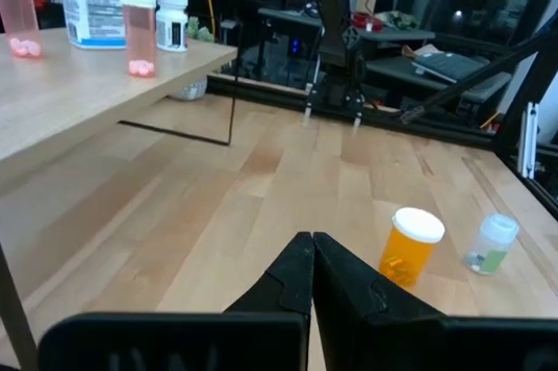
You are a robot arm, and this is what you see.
With respect to the gripper tips, the lateral displacement of the white cap at (416, 222) is 11.7 cm right.
Compared with the fingertips, the pink bottle at (25, 31) sits off to the side by 23.6 cm left.
Judging by the wrist camera, the tool tip reaches alignment with the pink bottle at (25, 31) by moving up.
